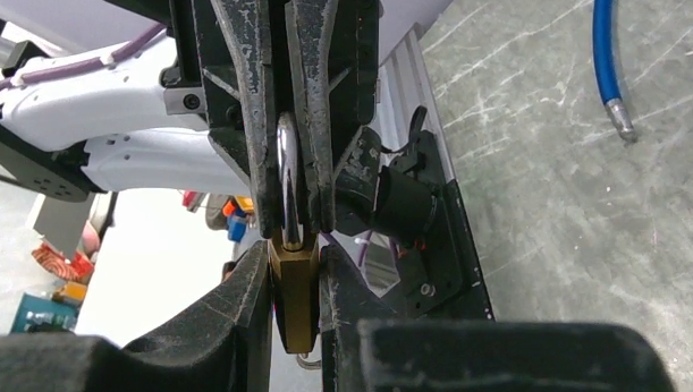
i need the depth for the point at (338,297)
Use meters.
Close to 0.097 m.
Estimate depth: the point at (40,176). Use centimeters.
Its depth is about 41.3 cm.
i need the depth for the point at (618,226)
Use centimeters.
Approximately 32.5 cm.
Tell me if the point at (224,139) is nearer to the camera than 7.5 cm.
No
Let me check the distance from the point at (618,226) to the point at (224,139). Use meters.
The distance is about 0.272 m.
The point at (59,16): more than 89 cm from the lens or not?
No
